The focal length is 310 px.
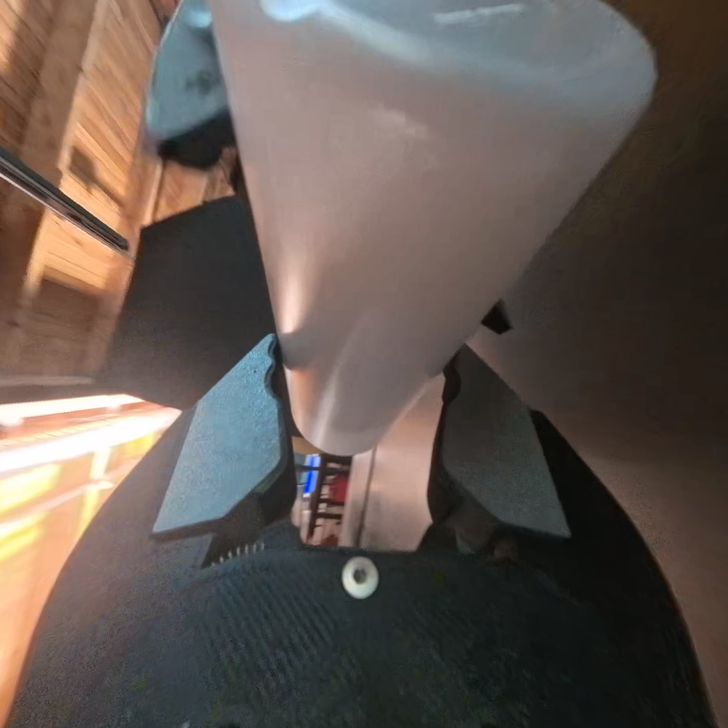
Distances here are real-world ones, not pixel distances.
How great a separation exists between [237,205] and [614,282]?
1.374 feet

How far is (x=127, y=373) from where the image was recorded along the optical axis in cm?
44.4

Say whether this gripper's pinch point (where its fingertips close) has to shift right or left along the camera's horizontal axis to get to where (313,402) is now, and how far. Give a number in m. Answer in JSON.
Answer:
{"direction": "left", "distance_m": 0.019}

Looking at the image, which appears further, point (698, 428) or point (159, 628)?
point (698, 428)

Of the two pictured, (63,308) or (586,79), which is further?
(63,308)

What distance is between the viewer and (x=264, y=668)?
0.134 feet

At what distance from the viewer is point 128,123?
354.2 cm

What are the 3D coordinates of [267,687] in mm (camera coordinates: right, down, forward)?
(-12, 42, 39)

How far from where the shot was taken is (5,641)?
3136mm

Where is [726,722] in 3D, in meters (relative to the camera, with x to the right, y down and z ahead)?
(0.090, 0.089, 0.075)

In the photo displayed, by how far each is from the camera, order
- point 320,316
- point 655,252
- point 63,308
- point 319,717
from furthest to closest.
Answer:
point 63,308 > point 655,252 > point 320,316 > point 319,717

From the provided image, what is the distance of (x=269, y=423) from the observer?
0.085 m

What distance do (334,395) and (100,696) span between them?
8.0cm

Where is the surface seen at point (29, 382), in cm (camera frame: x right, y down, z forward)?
(-269.5, 15.1, 246.3)

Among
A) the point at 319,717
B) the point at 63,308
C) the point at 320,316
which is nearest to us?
the point at 319,717

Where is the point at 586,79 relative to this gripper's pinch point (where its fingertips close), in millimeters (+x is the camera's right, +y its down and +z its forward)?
(29, -22, -114)

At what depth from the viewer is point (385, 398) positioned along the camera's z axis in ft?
0.350

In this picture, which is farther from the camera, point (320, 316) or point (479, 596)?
point (320, 316)

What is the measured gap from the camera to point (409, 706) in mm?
38

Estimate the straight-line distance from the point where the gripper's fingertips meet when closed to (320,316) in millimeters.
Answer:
75

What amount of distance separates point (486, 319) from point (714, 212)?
0.073 m

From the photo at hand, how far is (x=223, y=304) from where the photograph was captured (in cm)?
37.6

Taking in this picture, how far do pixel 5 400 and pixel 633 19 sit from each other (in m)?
3.022

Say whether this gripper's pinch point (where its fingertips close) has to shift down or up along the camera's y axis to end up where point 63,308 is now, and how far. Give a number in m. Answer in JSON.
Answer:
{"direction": "up", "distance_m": 0.552}

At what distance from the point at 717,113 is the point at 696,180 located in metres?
0.021

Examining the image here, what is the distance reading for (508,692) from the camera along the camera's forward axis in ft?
0.128

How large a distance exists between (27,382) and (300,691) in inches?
143.95
